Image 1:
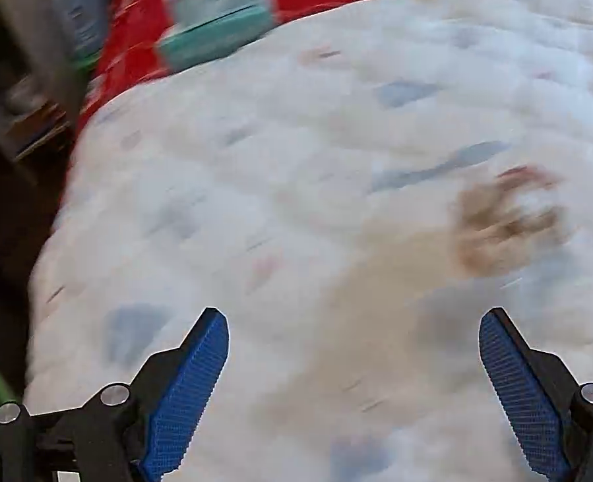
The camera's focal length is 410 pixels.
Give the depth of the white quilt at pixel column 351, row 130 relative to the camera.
Approx. 313 millimetres.
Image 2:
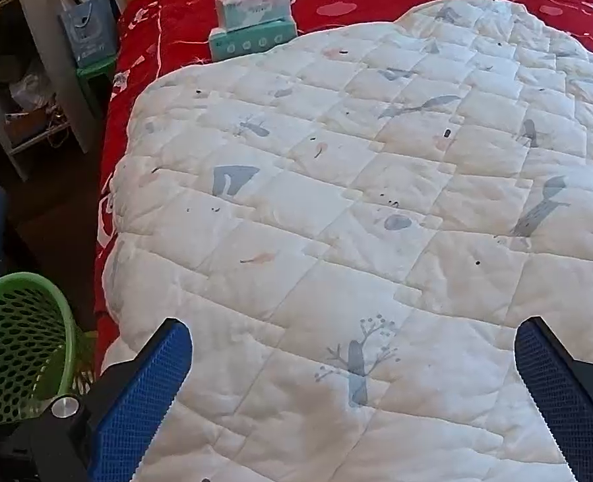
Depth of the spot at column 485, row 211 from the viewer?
Approx. 308 millimetres.
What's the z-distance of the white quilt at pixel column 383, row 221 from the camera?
Approx. 326 millimetres.
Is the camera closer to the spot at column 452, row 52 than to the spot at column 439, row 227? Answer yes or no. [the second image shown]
No.
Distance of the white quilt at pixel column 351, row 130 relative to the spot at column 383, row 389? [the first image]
Approx. 202 millimetres.
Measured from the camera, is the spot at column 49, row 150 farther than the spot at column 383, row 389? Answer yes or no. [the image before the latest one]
Yes.
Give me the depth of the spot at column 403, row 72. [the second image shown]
Approx. 502 millimetres.
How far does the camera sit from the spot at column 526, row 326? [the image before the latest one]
Approx. 185 millimetres.
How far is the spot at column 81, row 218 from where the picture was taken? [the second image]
Approx. 1302 millimetres.
